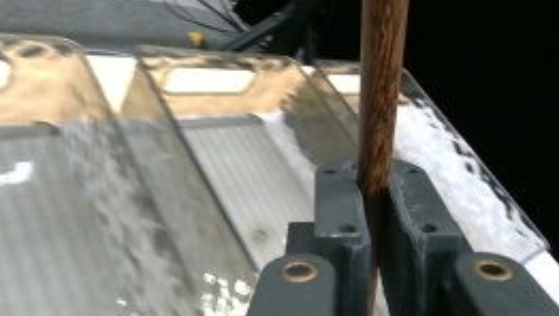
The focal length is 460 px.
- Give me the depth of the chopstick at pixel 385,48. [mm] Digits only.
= 78
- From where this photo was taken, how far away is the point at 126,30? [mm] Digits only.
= 1532
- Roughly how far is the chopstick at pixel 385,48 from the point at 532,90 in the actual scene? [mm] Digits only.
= 1254
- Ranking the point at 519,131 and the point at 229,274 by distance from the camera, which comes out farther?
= point at 519,131
